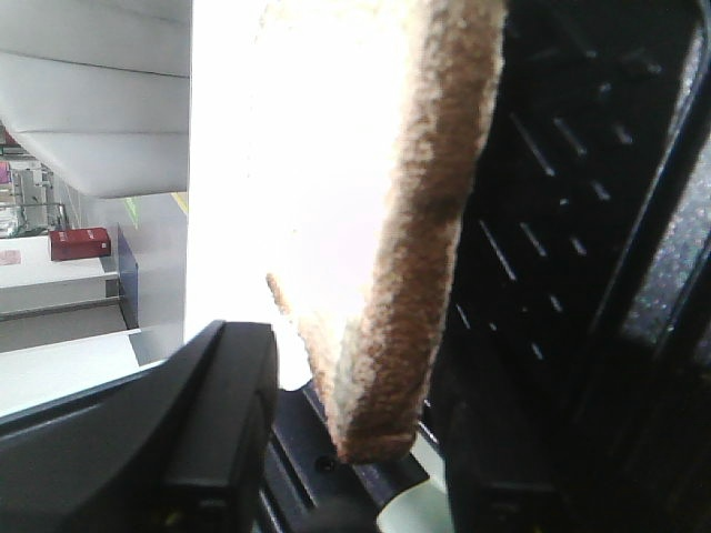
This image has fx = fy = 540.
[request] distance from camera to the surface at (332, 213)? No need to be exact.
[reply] roughly 10 cm
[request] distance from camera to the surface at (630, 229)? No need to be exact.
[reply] roughly 10 cm
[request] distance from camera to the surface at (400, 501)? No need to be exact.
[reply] roughly 14 cm
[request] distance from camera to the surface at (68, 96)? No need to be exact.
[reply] roughly 107 cm
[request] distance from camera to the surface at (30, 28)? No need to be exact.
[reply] roughly 102 cm
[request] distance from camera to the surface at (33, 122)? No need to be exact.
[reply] roughly 106 cm
